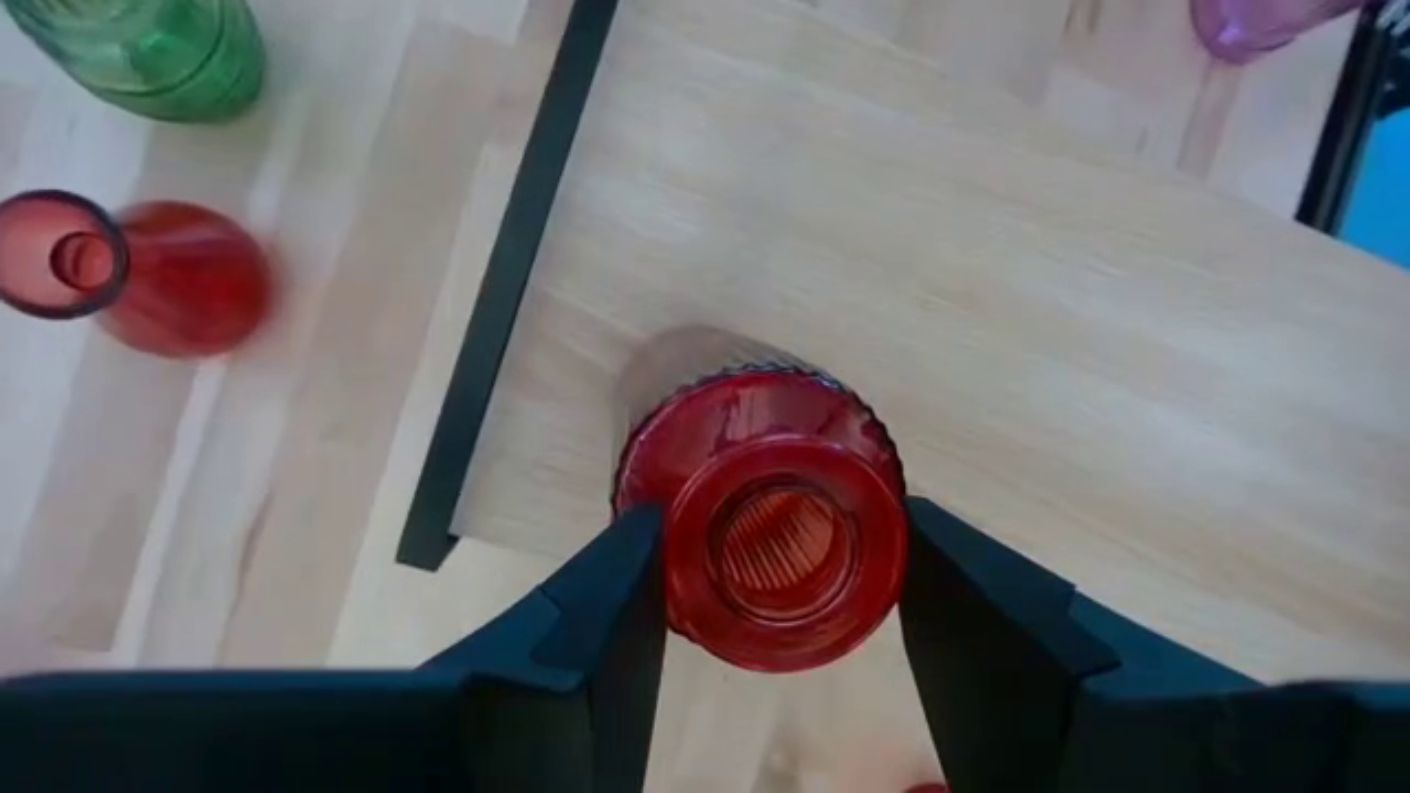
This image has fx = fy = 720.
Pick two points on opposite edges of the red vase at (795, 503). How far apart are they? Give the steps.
True span ≈ 4.3 cm
Edges: (616, 490), (901, 512)
Span in the image = √((901 - 616)² + (512 - 490)²) = 286 px
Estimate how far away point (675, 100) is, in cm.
22.4
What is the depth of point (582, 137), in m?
0.220
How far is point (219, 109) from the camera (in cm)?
30.9
